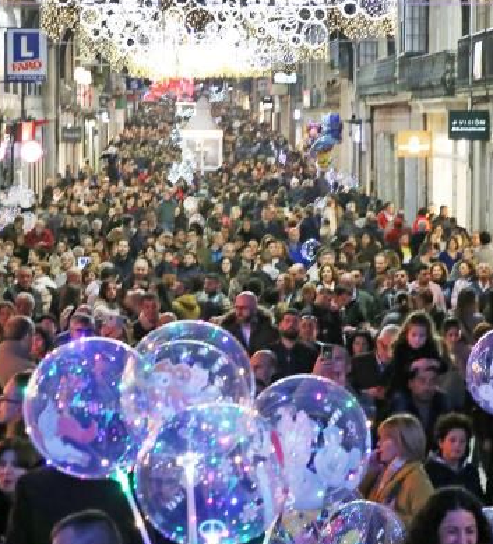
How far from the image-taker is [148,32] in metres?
41.3

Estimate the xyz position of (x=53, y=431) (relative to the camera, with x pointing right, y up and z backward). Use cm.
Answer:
(-76, -62, -804)

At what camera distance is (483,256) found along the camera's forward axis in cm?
2312

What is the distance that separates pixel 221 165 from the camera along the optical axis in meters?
70.9

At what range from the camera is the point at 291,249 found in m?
25.1

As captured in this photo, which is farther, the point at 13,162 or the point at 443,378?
the point at 13,162

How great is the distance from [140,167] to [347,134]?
276 inches

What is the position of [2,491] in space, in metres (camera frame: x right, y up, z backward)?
(-1.03, -0.92, -8.61)

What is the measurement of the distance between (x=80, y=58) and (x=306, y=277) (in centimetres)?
3758

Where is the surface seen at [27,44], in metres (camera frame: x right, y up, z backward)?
(-4.03, 4.18, -37.69)

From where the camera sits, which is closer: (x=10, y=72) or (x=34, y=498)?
(x=34, y=498)

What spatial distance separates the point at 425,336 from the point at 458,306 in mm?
3046

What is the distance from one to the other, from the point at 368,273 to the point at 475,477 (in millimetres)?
11357

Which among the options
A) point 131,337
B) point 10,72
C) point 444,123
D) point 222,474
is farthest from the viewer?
point 444,123

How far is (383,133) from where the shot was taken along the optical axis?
199 ft

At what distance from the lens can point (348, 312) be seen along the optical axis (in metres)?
17.8

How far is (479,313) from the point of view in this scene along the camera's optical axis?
15.9 m

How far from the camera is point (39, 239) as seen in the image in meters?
26.9

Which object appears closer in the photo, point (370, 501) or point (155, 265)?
point (370, 501)

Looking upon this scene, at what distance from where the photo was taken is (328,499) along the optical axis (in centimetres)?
822

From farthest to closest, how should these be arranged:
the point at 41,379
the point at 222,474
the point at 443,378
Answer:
the point at 443,378, the point at 41,379, the point at 222,474

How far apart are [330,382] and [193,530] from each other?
5.23 feet

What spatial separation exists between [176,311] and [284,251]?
594 centimetres
